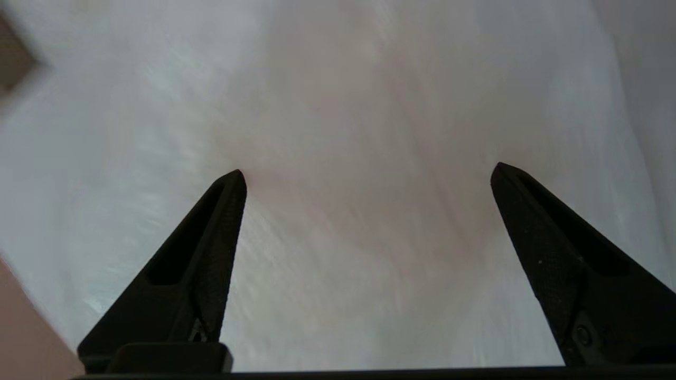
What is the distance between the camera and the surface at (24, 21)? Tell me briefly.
293 millimeters from the camera.
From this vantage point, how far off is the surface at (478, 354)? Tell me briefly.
Approximately 293 millimeters.
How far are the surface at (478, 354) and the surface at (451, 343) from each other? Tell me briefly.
Approximately 24 millimeters.
